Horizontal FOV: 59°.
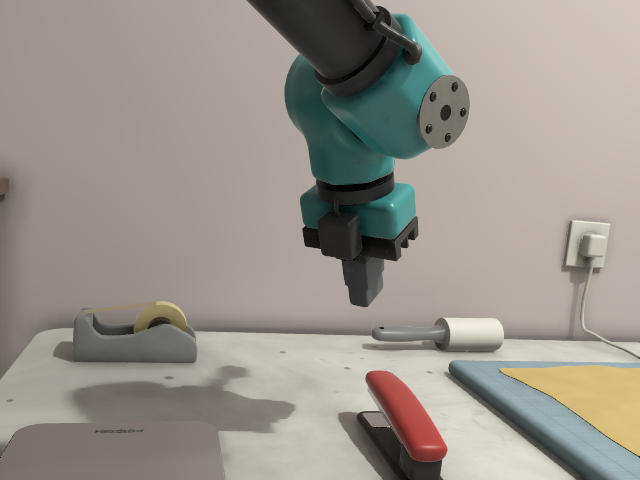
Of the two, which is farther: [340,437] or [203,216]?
[203,216]

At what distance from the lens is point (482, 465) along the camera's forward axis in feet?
1.75

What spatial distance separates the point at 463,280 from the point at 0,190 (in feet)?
2.39

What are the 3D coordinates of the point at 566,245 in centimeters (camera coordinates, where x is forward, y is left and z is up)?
(102.5, -44.9, -1.0)

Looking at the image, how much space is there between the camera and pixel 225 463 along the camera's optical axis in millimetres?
491

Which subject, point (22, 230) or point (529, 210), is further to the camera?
point (529, 210)

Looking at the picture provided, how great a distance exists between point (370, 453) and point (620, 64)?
852mm

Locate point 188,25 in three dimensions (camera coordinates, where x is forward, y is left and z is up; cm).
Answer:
(81.8, 19.1, 31.2)

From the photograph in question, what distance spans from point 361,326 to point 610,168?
1.785ft

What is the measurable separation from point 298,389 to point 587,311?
2.153 ft

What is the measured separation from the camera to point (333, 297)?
3.053 ft

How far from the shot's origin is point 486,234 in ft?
3.23

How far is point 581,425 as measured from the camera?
597 millimetres

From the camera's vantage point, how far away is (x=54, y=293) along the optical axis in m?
0.82

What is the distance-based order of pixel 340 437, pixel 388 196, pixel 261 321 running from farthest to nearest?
pixel 261 321
pixel 340 437
pixel 388 196

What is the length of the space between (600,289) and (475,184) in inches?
13.23

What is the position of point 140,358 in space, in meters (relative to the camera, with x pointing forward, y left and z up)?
(0.706, 0.225, -0.149)

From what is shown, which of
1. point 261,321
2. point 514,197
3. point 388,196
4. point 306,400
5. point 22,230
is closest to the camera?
point 388,196

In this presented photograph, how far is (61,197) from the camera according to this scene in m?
0.81

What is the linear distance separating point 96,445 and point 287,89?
0.33m

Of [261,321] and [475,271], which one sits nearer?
[261,321]

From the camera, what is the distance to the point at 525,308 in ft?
3.36

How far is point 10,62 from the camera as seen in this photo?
76.8 centimetres
